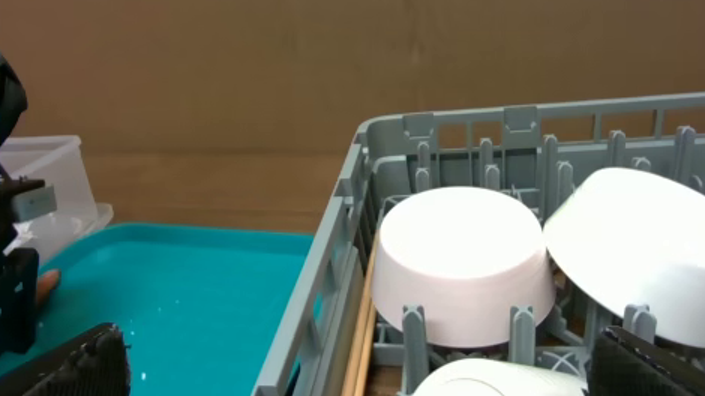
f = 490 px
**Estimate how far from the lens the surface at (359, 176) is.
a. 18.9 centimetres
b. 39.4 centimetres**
b. 39.4 centimetres

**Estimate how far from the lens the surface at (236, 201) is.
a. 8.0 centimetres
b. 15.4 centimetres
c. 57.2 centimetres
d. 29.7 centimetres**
c. 57.2 centimetres

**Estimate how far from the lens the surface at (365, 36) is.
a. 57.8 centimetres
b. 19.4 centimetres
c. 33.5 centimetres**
a. 57.8 centimetres

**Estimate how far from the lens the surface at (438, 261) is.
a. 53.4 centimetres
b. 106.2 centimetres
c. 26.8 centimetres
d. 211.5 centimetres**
c. 26.8 centimetres

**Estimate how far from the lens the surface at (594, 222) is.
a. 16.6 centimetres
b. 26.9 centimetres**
b. 26.9 centimetres

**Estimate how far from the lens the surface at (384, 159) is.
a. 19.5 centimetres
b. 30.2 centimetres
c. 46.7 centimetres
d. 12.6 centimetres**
c. 46.7 centimetres

